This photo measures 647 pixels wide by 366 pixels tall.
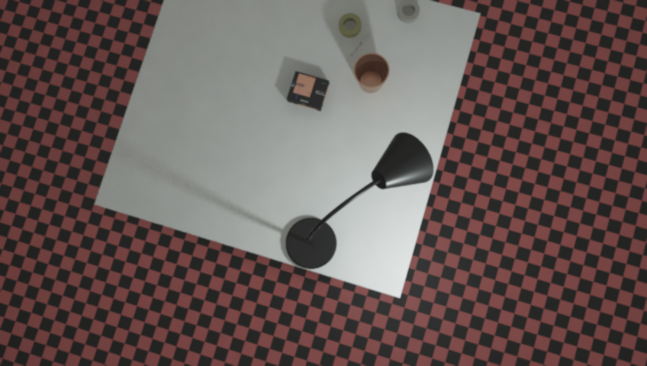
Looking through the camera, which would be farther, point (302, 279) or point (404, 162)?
point (302, 279)

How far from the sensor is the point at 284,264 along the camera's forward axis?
217.4cm

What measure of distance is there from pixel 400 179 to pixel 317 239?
1.239ft

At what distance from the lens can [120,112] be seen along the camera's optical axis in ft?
7.485

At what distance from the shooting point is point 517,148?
85.57 inches

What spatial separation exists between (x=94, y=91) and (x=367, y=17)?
4.203 ft

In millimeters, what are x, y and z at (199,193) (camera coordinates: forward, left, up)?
(1459, 302, -25)

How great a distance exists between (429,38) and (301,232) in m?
0.568

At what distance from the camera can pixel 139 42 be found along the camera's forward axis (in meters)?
2.312

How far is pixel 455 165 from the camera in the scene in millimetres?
2179

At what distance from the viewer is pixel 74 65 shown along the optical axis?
91.18 inches

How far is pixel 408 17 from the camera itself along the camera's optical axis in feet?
4.794

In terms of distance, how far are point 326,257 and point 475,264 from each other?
0.911 meters

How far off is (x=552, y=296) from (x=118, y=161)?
151.9 cm

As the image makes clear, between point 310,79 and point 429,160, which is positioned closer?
point 429,160

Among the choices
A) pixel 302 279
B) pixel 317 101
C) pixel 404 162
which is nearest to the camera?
pixel 404 162

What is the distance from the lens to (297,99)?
1.442 metres

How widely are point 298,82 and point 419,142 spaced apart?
0.454 metres

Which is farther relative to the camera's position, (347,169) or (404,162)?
(347,169)

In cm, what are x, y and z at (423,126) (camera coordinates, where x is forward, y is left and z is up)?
(144.5, -24.2, 13.5)

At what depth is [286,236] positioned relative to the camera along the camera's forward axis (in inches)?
55.89

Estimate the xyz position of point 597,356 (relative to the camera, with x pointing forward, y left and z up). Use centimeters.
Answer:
(206.9, -94.8, -60.0)

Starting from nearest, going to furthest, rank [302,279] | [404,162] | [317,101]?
[404,162] < [317,101] < [302,279]
